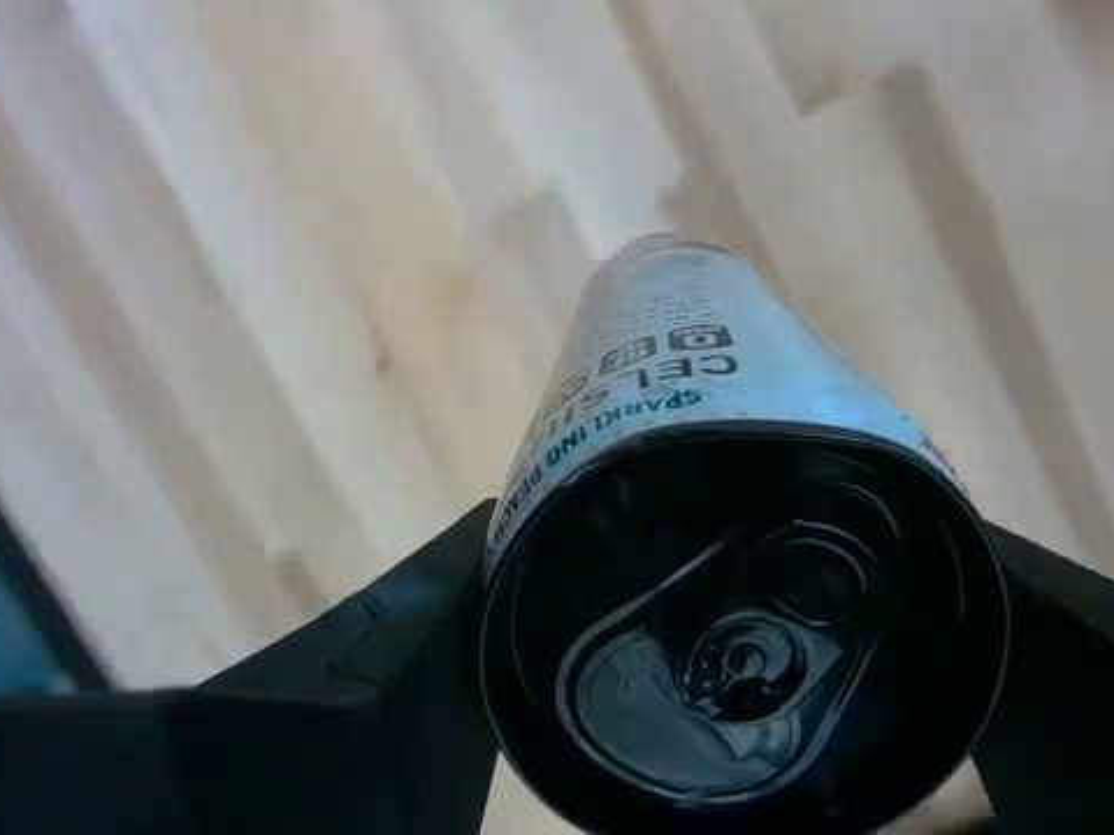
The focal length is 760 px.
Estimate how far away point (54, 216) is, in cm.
28.8
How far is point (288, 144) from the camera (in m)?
0.275
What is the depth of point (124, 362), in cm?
29.7
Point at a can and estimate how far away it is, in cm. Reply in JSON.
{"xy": [748, 611], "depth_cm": 7.8}
